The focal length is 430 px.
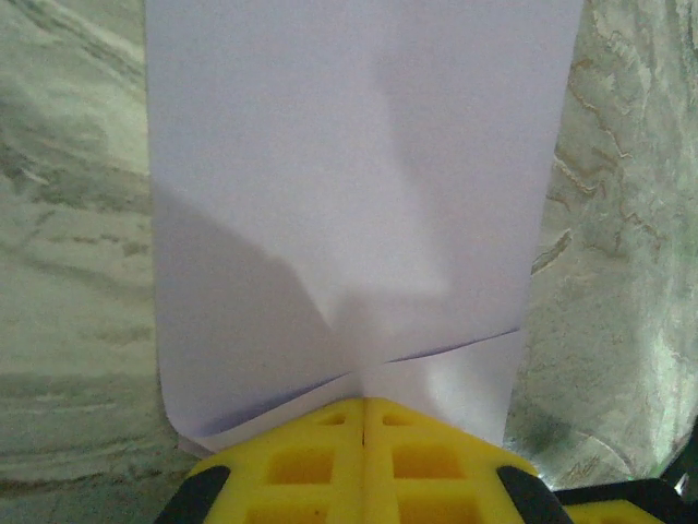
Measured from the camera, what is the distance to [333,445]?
0.07 meters

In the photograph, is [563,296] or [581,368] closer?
[563,296]

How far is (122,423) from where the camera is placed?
0.06m

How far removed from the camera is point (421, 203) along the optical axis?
0.09 m

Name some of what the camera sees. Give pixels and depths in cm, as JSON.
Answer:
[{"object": "paper", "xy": [361, 186], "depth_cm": 8.0}]

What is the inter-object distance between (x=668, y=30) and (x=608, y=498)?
15.8 centimetres

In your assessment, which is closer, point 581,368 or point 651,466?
point 581,368

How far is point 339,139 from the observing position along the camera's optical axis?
0.244 feet

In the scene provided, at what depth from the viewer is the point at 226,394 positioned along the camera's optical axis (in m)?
0.07

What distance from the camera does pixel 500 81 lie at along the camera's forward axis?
98 mm

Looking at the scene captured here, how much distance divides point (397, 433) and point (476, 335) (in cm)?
5.2

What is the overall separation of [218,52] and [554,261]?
0.382 feet

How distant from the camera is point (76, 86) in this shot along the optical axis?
50mm

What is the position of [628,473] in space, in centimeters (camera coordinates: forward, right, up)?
(26.7, 17.3, -13.3)

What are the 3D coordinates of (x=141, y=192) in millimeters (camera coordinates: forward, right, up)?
(57, -28, 9)

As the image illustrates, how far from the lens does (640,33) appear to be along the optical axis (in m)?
0.14

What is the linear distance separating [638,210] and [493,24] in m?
0.12

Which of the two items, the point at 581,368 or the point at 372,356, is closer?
the point at 372,356
